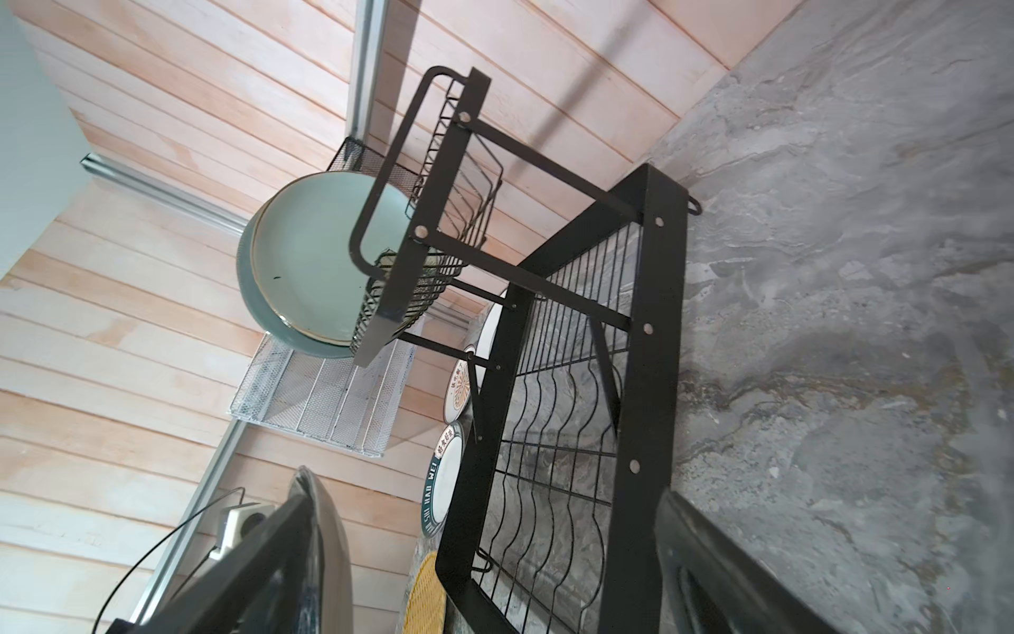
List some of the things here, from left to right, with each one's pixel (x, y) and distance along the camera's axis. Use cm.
1. light green plate: [302, 267], 41.3 cm
2. metal wire shelf: [338, 403], 73.2 cm
3. metal wire shelf: [353, 155], 54.2 cm
4. yellow woven mat: [424, 614], 56.2 cm
5. white plate: [440, 483], 73.2 cm
6. white plate: [457, 392], 84.8 cm

